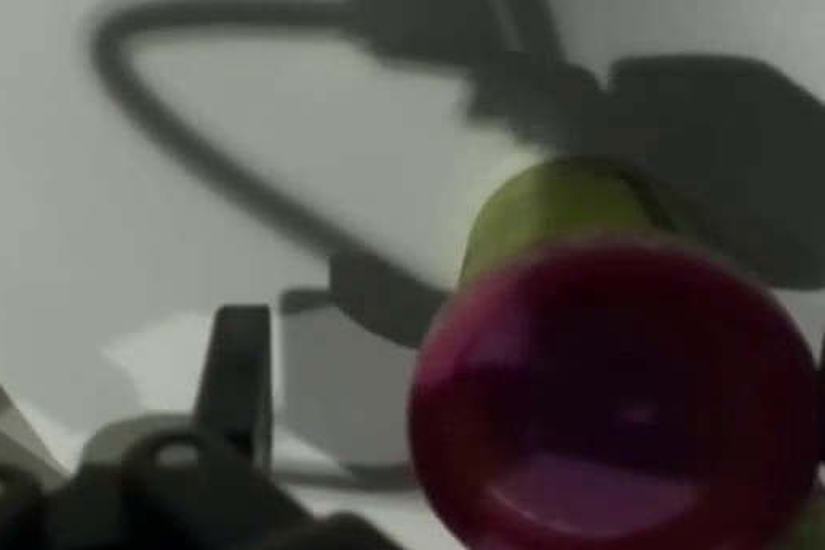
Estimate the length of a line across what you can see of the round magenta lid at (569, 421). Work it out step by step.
Physical size: about 5.1 cm
Endpoints: (410, 421), (816, 421)
Size in the image = 816 - 410 = 406 px
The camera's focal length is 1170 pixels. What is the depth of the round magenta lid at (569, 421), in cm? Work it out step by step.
Distance from the camera = focal length * physical size / size in the image = 1170 * 5.1 / 406 = 14.7 cm
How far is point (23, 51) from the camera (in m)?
0.198
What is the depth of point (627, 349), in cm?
14.8
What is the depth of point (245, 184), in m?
0.202
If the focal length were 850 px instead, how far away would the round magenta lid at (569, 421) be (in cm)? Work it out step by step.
Distance from the camera = focal length * physical size / size in the image = 850 * 5.1 / 406 = 10.7 cm
